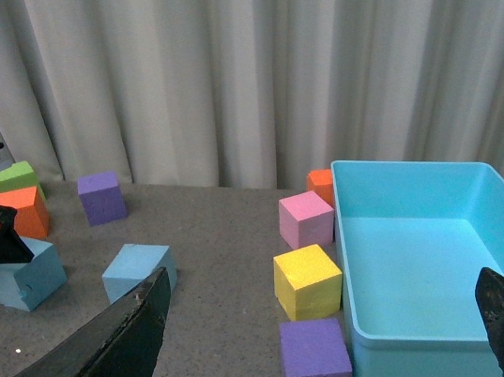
**Question:** Work out where to send the fingers, relative to themselves, to reach the purple cube located at (316, 365).
**Answer:** 1.9 cm right, 21.7 cm down, 12.7 cm forward

